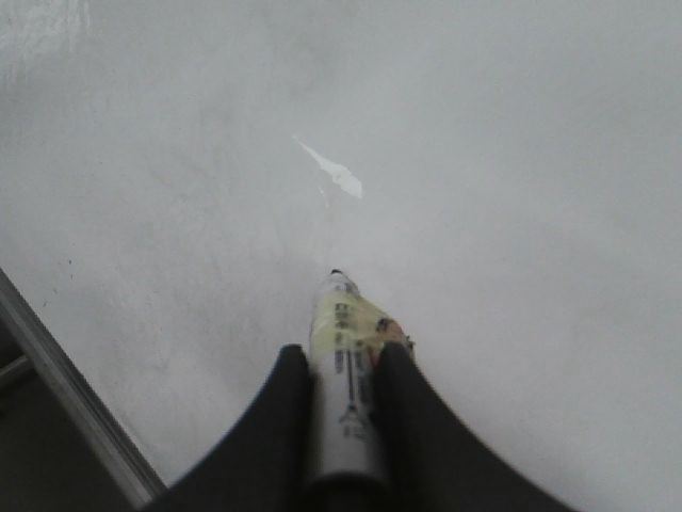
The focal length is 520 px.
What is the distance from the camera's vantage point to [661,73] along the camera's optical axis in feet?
0.497

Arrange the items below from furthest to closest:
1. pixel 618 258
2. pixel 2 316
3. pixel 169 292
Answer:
pixel 2 316
pixel 169 292
pixel 618 258

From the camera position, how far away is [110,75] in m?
0.272

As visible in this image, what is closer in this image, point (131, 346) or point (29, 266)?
point (131, 346)

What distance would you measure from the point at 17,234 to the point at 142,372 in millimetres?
130

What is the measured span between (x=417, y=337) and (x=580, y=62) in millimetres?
103

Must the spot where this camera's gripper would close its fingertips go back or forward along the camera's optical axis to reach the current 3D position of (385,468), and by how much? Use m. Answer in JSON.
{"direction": "back", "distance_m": 0.035}

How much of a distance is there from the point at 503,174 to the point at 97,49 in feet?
0.742

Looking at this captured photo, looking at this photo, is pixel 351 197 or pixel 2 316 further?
pixel 2 316

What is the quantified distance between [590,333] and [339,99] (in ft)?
0.401

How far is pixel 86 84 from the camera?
28.1 centimetres

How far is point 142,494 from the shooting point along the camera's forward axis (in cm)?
24.4

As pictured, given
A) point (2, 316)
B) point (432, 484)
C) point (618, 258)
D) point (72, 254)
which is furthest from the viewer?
point (2, 316)

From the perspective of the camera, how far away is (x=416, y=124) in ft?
0.619

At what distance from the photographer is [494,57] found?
0.575 ft

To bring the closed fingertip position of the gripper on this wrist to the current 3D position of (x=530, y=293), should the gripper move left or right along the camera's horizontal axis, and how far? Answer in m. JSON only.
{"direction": "right", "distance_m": 0.058}

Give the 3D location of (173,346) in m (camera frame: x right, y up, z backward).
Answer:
(-0.080, -0.047, -0.243)

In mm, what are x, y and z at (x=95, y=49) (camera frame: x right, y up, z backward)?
(-132, 103, -279)

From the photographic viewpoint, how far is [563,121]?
0.538 feet

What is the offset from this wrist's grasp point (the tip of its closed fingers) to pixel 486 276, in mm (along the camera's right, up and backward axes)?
(46, 21, -57)

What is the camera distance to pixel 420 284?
0.186 meters

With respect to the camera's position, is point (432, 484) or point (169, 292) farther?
point (169, 292)

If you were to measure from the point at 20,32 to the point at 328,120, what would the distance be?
0.232 m

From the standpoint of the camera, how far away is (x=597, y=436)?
0.515 ft

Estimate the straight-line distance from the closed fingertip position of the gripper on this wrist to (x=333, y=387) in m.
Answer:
0.017

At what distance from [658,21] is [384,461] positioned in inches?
5.78

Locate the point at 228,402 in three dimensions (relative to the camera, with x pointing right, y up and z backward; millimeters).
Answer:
(-50, -68, -226)
